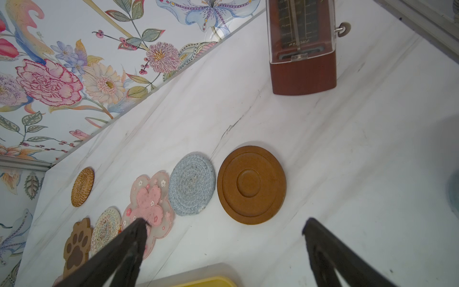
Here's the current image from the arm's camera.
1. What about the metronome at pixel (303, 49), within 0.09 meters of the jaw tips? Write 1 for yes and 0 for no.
0
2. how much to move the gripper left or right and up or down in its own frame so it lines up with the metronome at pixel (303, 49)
right by 0.106 meters, then up by 0.088 meters
